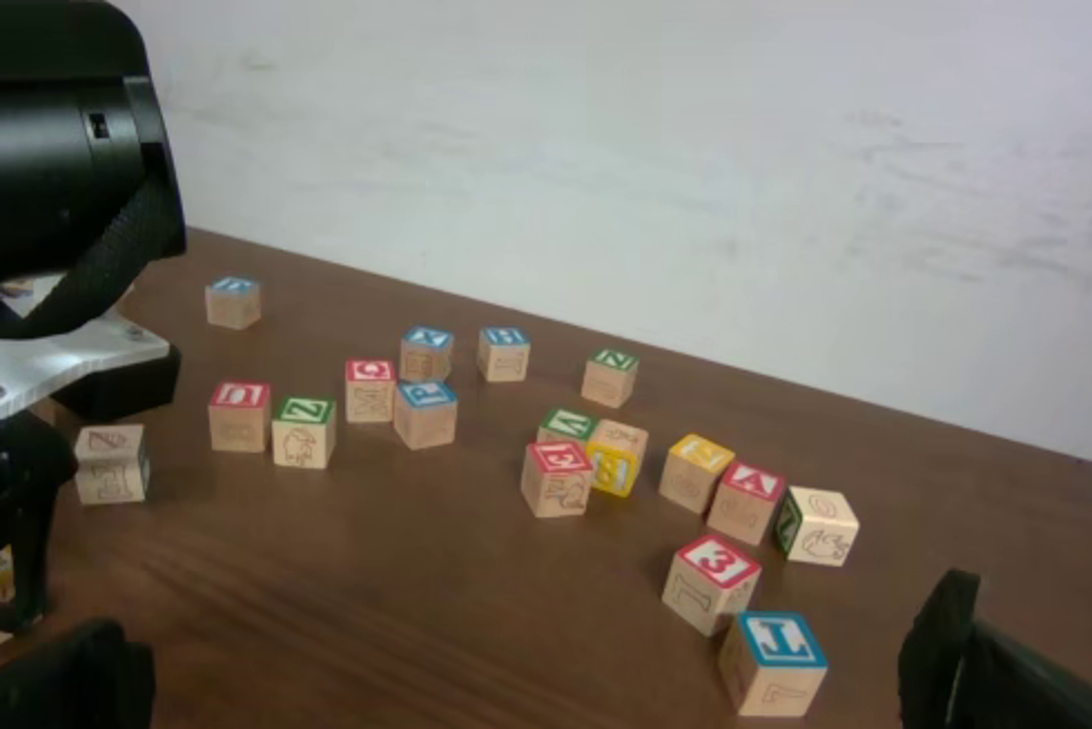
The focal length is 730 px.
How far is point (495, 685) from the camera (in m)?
0.302
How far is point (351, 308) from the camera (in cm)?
62.6
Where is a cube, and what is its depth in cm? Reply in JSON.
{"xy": [772, 656], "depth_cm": 29.0}
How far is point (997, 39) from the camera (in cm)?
45.7
